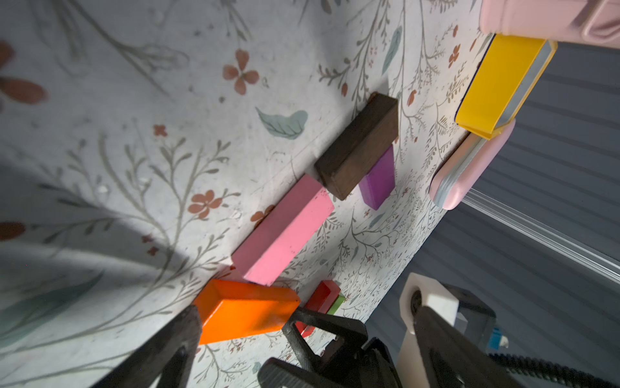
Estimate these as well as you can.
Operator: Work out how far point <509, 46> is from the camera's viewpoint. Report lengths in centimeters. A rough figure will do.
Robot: approximately 21 centimeters
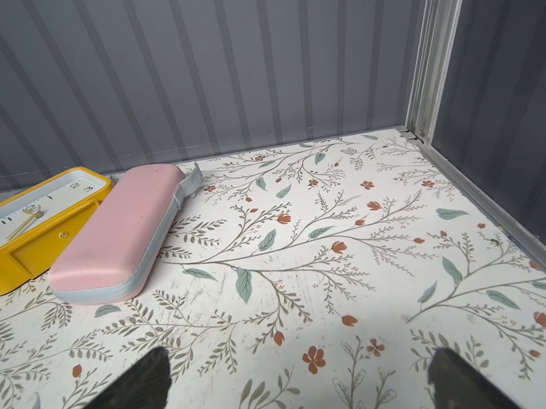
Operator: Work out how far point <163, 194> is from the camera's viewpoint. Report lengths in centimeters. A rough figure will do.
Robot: approximately 31 centimeters
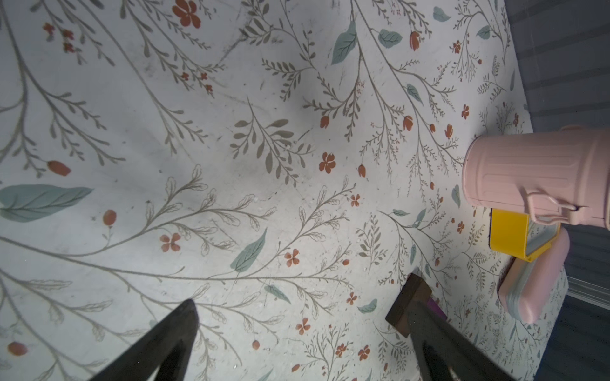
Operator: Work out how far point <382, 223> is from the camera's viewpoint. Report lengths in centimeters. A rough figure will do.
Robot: approximately 22 centimeters
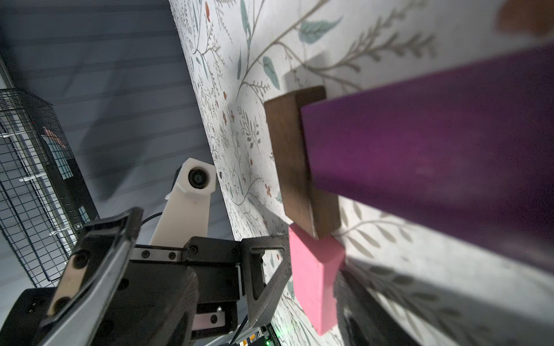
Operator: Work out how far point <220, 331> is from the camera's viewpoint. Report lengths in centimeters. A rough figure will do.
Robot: approximately 14 centimeters
